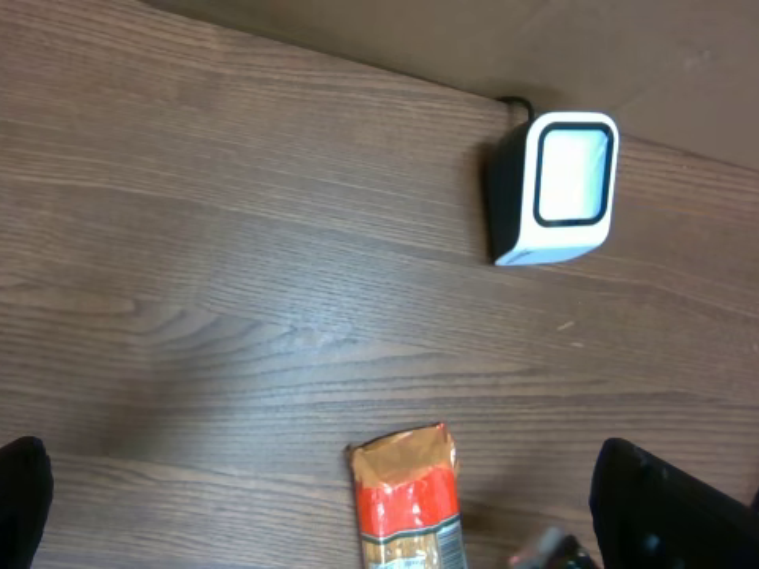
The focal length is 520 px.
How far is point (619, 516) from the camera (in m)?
0.081
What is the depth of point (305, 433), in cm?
43.1
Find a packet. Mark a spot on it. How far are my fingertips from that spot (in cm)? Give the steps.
Where the fingertips would meet: pixel (309, 468), depth ≈ 9.5 cm
Packet: pixel (404, 465), depth ≈ 41.9 cm
Forward = object depth - fingertip depth = 41.9 - 9.5 = 32.4 cm
Right of the fingertips ≈ 7.4 cm
Down from the fingertips ≈ 11.2 cm
Straight-line distance = sqrt(forward^2 + right^2 + down^2) = sqrt(32.4^2 + 7.4^2 + 11.2^2) = 35.1 cm
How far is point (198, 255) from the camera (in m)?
0.431
